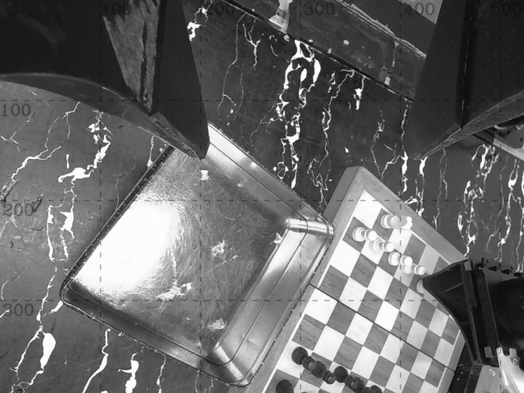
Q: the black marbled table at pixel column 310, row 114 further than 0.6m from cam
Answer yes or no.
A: No.
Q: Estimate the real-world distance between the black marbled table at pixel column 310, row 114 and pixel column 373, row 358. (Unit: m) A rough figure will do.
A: Approx. 0.29m.
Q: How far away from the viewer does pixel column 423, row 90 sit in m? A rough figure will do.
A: Approx. 0.12m.
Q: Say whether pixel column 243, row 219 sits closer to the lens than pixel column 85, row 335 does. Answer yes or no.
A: No.
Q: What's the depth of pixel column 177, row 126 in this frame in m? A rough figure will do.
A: Approx. 0.11m.
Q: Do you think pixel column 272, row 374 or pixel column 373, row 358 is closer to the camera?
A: Pixel column 272, row 374.
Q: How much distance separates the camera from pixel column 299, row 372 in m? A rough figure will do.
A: Approx. 0.36m.
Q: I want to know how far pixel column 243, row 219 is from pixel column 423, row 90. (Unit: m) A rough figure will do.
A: Approx. 0.25m.
